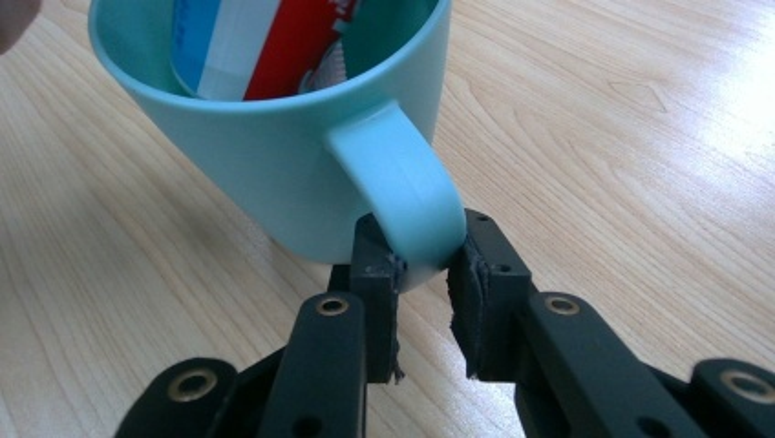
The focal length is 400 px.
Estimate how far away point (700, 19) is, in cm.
23.4
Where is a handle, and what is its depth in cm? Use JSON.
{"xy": [381, 150], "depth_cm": 6.9}
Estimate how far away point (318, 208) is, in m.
0.096
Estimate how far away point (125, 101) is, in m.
0.228
